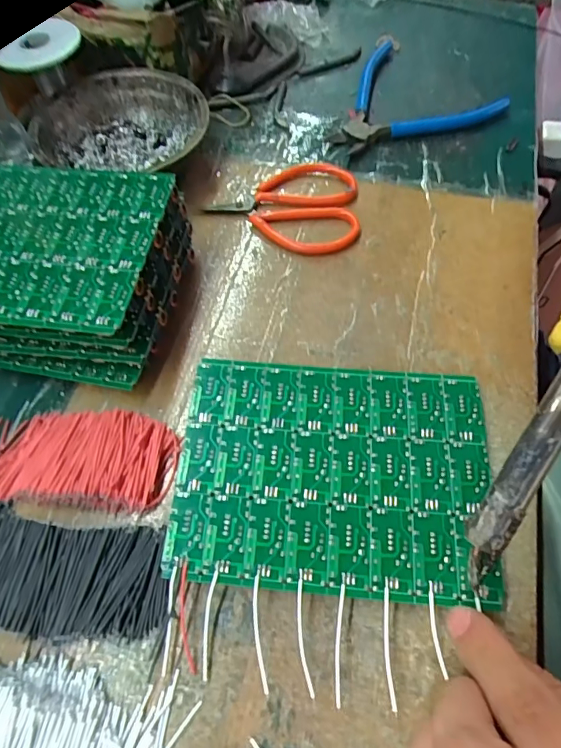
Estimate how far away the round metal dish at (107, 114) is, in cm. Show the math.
Edges: (30, 113), (209, 124)
Physical size ≈ 14.0 cm
Size in pixels = √((209 − 30)² + (124 − 113)²) = 179 px
Focal length ≈ 460 px
Depth = focal length × physical size ÷ size in pixels = 460 × 14.0 ÷ 179 = 36.0 cm
